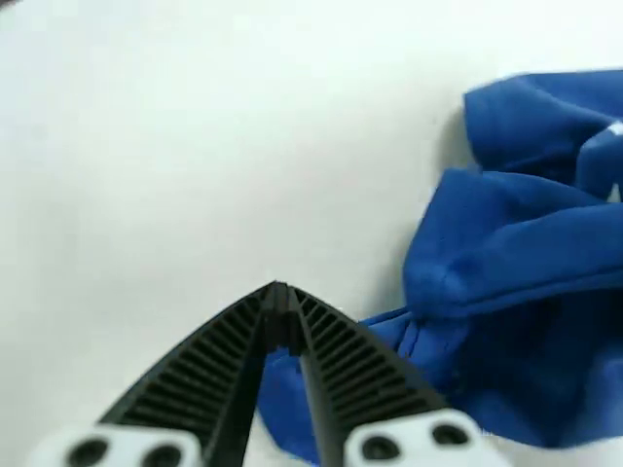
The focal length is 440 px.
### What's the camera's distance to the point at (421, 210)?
24.3 centimetres

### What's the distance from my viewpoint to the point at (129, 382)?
25.5 centimetres

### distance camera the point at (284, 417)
23.8 centimetres

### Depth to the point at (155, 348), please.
25.5 centimetres

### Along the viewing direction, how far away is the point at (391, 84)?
25.3 centimetres

